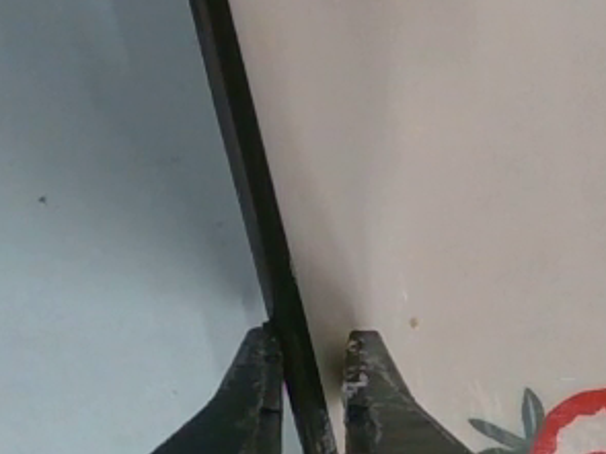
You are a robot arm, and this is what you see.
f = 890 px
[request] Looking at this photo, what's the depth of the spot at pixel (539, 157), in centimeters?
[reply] 14.9 centimeters
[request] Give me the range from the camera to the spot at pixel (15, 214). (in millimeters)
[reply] 146 millimeters
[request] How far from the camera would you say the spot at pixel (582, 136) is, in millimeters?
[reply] 148 millimeters
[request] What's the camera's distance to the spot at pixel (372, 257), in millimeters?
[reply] 153 millimeters
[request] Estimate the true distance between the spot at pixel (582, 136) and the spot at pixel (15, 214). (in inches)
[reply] 3.8 inches
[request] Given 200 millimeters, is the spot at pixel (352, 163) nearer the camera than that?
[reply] yes
